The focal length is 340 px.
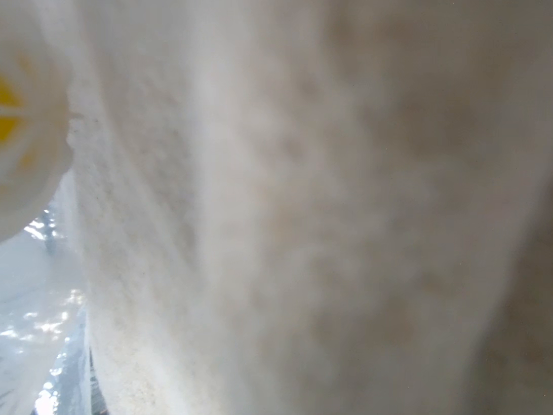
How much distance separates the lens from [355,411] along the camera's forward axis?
0.227ft

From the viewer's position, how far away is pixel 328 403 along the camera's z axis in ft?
0.23

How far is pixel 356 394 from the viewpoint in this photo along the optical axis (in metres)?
0.07

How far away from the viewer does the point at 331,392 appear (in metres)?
0.07
